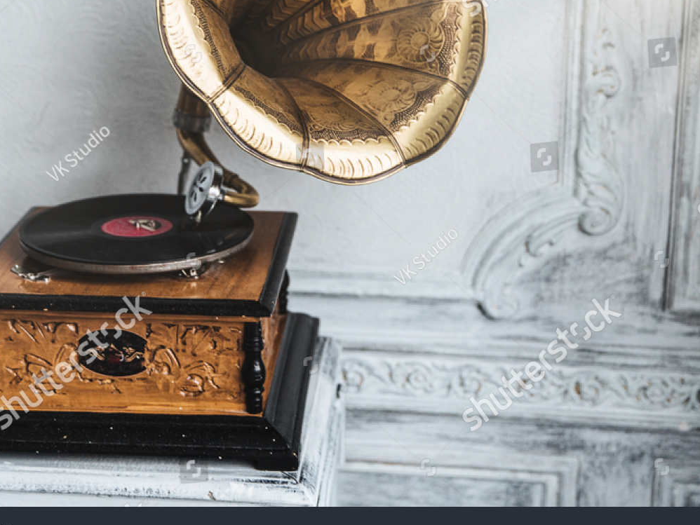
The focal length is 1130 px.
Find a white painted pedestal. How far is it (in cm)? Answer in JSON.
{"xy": [149, 471], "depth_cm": 116.2}
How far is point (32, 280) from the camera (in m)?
1.16
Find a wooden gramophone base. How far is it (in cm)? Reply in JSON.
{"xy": [152, 427], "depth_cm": 116.7}
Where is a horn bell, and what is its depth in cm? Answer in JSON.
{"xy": [318, 1], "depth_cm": 130.2}
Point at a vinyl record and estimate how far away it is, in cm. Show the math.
Pixel: (133, 234)
Edge pixels: (22, 236), (253, 230)
Size in the image = sqrt((253 - 22)^2 + (236 - 230)^2) = 231 px
Physical size ≈ 24.8 cm
Depth = focal length * physical size / size in the image = 1130 * 24.8 / 231 = 121.3 cm
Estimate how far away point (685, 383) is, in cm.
151.6
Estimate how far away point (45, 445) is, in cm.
116.4
